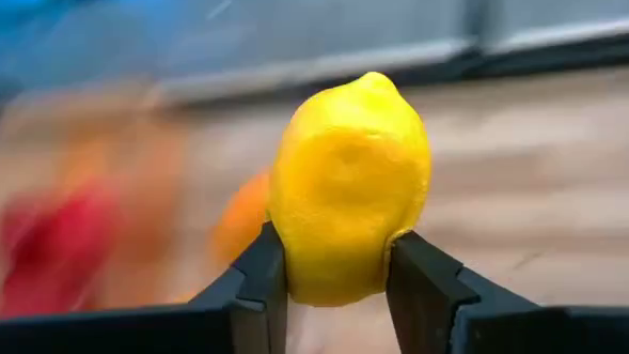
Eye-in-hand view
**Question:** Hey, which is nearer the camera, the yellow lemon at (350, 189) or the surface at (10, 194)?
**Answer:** the yellow lemon at (350, 189)

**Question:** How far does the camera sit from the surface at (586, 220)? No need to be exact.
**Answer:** about 0.25 m

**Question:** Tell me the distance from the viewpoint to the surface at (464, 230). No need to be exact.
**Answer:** about 0.27 m

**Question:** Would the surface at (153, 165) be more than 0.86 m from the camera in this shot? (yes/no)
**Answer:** no

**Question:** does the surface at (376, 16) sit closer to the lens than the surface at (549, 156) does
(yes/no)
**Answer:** no

